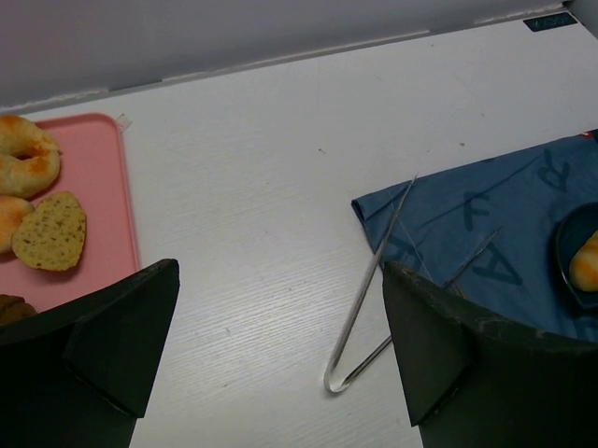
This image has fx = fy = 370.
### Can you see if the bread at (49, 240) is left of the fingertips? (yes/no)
yes

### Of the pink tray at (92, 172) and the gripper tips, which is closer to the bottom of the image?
the gripper tips

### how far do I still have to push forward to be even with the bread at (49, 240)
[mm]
about 142 mm

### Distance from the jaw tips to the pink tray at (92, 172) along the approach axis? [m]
about 0.248 m

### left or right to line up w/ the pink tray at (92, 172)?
left

